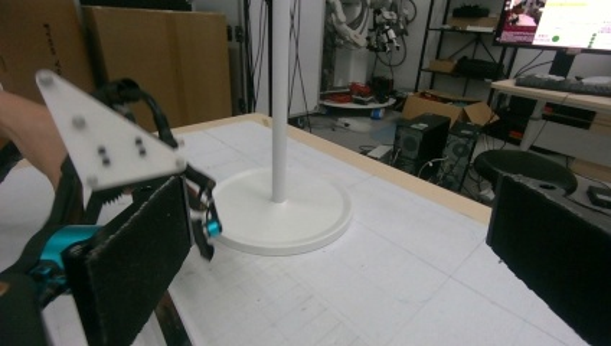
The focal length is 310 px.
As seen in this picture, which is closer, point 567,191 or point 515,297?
point 515,297

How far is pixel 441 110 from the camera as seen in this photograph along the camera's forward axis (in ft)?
8.23

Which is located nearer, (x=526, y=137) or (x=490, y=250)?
(x=490, y=250)

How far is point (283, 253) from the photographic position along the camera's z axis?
0.35 meters

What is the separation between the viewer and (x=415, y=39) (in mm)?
3399

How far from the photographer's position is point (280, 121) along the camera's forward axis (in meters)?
0.39

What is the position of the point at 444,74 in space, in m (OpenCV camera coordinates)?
(1.407, -0.995, 3.158)

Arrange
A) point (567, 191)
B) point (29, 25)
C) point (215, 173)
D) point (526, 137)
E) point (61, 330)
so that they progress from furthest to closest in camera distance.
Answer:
1. point (526, 137)
2. point (29, 25)
3. point (567, 191)
4. point (215, 173)
5. point (61, 330)

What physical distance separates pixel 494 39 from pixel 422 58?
5.978 ft

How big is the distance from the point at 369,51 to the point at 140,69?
2.61 meters

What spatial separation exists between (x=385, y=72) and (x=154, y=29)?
272.3cm

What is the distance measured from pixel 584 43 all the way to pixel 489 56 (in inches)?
67.07

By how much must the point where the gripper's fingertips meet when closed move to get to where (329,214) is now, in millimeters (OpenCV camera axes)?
(23, 48, 304)

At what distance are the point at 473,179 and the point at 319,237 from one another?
1848mm

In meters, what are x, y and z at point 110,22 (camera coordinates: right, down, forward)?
(-0.985, -0.758, 1.567)

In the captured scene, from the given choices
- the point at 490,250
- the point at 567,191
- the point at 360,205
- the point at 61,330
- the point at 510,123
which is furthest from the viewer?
the point at 510,123

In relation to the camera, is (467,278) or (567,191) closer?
(467,278)

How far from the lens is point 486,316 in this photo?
0.29m

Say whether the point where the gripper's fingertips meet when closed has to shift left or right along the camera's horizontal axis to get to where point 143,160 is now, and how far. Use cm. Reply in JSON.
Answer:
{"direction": "left", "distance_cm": 11.7}

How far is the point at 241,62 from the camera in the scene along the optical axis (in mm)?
2437

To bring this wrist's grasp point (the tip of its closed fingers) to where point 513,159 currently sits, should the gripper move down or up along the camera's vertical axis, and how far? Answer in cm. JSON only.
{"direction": "up", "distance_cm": 5.6}

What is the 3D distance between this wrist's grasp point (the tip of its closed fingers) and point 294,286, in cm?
23.2

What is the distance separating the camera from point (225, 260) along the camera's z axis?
0.35 meters

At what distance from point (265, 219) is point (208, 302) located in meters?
0.13

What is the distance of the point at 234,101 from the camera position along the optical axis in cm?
246.9

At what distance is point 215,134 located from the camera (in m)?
0.71

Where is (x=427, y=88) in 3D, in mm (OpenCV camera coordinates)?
(1373, -947, 3525)
